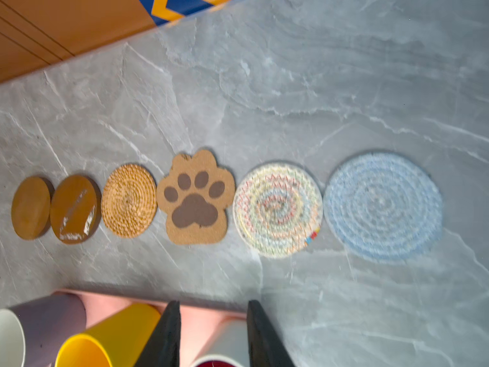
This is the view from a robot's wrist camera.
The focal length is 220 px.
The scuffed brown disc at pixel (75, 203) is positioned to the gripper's left.
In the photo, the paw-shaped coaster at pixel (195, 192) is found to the left of the gripper.
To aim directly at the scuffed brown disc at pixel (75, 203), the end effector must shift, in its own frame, down.
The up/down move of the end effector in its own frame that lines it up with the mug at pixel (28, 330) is 0.179m down.
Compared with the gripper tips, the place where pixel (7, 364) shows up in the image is lower.
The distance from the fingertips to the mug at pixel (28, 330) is 0.310m.
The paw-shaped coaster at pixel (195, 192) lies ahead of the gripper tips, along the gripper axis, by 0.202m.
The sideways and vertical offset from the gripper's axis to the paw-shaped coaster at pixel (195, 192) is 0.027m left and 0.052m down.
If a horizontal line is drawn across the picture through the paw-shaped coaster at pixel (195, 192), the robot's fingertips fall below it.
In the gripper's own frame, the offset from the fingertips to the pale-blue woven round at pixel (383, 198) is 0.175m right, 0.024m down and 0.134m forward.
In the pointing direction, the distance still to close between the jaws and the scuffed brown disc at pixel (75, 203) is 0.254m.
